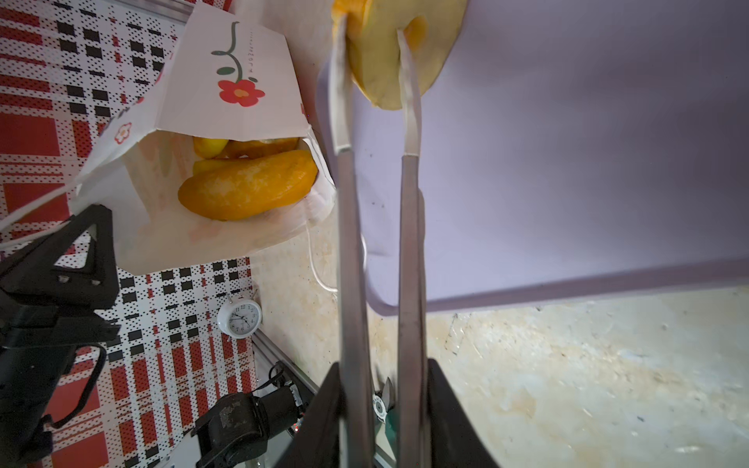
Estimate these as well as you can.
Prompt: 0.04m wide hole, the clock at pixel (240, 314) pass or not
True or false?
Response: false

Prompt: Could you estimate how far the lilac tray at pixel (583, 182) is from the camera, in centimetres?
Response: 13.8cm

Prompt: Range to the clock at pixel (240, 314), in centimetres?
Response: 60.2cm

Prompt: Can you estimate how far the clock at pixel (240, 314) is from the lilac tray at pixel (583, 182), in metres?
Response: 0.663m

